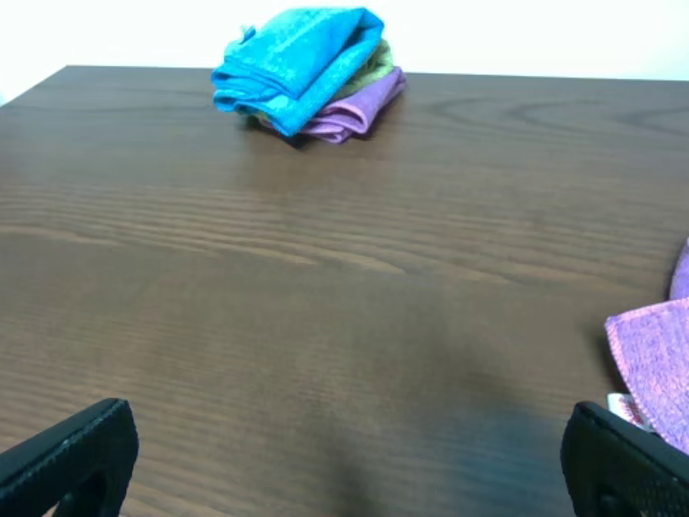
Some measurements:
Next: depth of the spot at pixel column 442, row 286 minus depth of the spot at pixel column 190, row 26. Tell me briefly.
Around -30.5 cm, I think.
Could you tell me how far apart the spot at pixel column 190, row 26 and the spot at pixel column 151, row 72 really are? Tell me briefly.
Roughly 8.1 cm.
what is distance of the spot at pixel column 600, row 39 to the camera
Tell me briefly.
Approximately 53.3 cm.
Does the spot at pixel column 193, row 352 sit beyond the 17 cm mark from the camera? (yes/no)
Yes.
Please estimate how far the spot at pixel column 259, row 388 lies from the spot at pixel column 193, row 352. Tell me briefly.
Looks like 5.2 cm.
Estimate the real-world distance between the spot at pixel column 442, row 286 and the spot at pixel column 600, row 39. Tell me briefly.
~41.7 cm
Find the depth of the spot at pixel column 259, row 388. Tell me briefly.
Approximately 26.5 cm.
